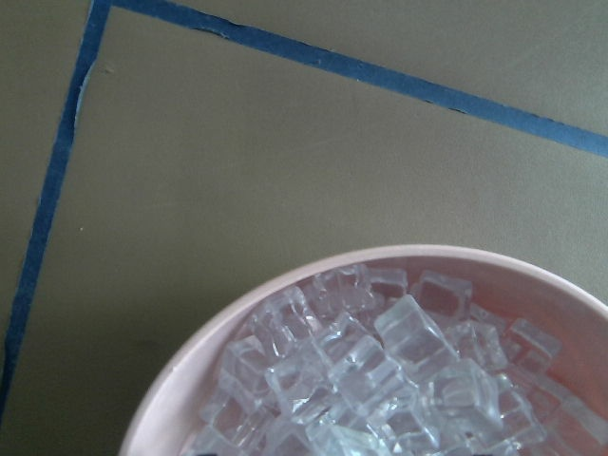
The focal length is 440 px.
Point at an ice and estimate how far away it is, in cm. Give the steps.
Position in the image: (412, 337)
Edges: (389, 309), (437, 370)
Size in pixels = sqrt((437 - 389)^2 + (370 - 309)^2) = 78 px
Physical size ≈ 2.9 cm
Depth = focal length * physical size / size in pixels = 440 * 2.9 / 78 = 16.4 cm
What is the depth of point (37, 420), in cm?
24.4
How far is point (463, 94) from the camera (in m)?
0.230
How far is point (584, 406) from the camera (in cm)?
18.6
